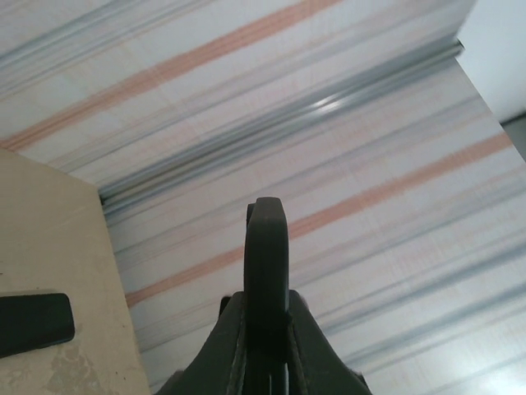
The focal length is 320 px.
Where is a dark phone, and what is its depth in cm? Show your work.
Position in the image: (35, 321)
Endpoints: (34, 294), (37, 348)
Span in the image = √((37 − 34)² + (348 − 294)²) = 54 px
Actual span ≈ 7.4 cm
Distance = focal length × actual span / span in the image = 320 × 7.4 / 54 = 43.9 cm
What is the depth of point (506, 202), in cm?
69.7
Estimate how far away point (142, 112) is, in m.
0.591
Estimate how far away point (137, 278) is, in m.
0.768
